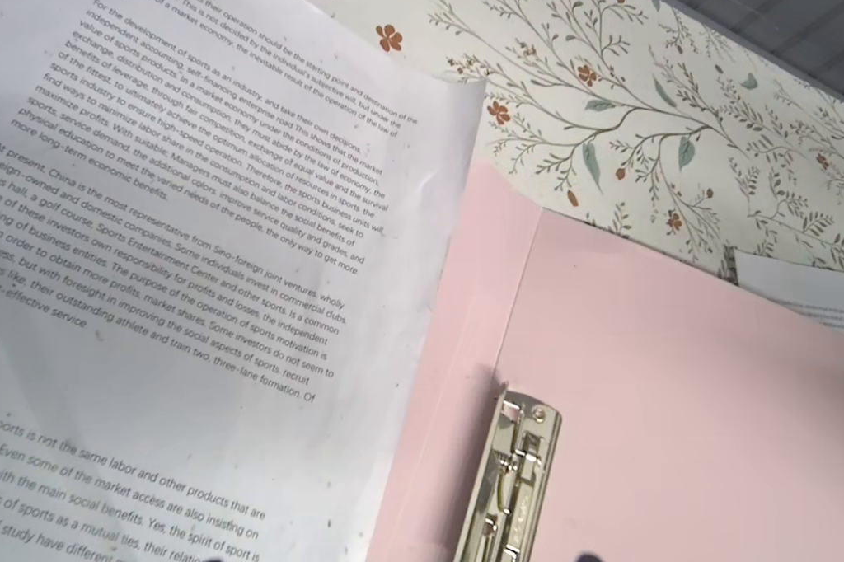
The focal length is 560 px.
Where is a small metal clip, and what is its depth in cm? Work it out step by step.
Location: (521, 442)
Endpoints: (467, 516), (534, 532)
Apparent size = √((534 - 467)² + (532 - 516)²) = 69 px
True size ≈ 2.9 cm
Distance = focal length · true size / apparent size = 560 · 2.9 / 69 = 23.5 cm
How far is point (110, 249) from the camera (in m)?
0.209
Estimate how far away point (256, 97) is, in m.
0.256
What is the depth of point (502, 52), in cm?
34.2
